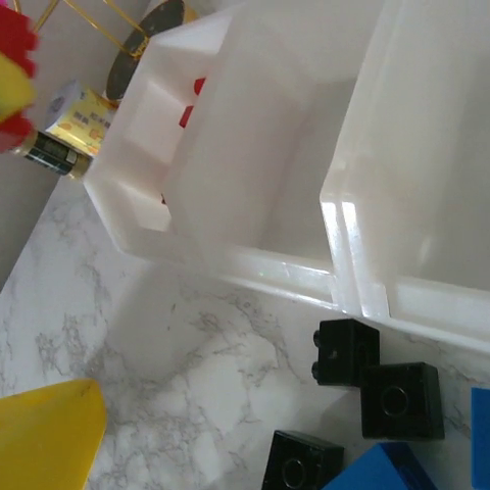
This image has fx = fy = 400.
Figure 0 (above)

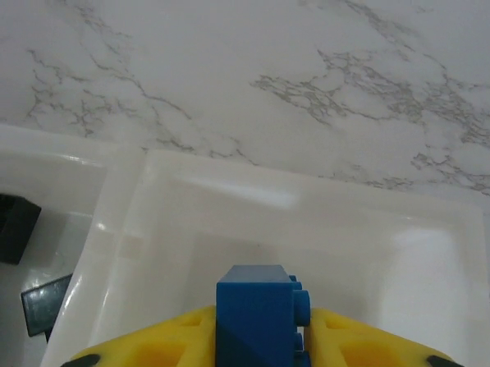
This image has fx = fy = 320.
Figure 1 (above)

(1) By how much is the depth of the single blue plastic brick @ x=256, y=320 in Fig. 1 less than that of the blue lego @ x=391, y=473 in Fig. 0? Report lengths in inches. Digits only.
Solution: 3
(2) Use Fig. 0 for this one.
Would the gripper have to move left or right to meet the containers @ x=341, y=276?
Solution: right
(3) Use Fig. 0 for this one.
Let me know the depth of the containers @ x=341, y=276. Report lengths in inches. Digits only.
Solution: 7
